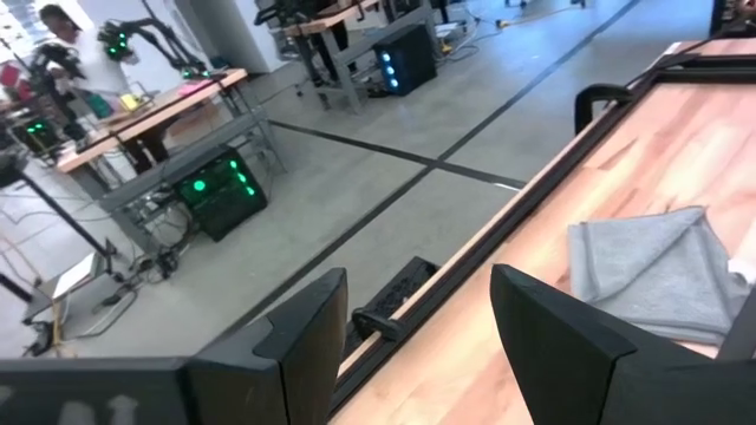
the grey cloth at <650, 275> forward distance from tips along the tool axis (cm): 27.2
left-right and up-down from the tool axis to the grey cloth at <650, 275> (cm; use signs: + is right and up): (+28.2, -14.7)
